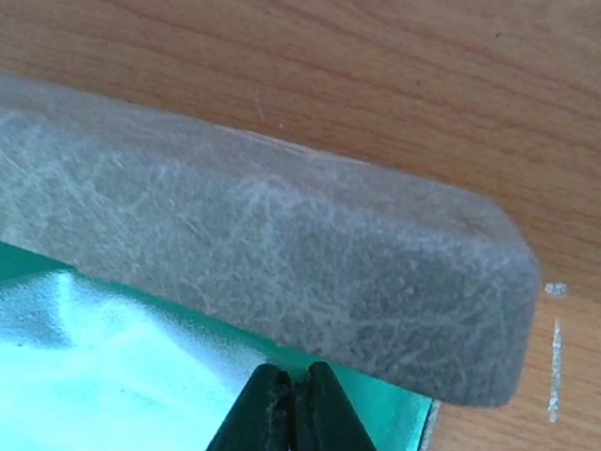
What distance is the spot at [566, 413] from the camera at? 5.2 inches
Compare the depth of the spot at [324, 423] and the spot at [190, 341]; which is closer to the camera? the spot at [324, 423]
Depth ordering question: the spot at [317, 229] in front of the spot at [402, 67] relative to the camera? yes
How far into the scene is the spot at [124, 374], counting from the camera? 4.8 inches
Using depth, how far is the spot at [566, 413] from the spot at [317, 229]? 4.1 inches
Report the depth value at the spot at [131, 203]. 2.4 inches
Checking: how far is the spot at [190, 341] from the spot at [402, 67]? 3.2 inches
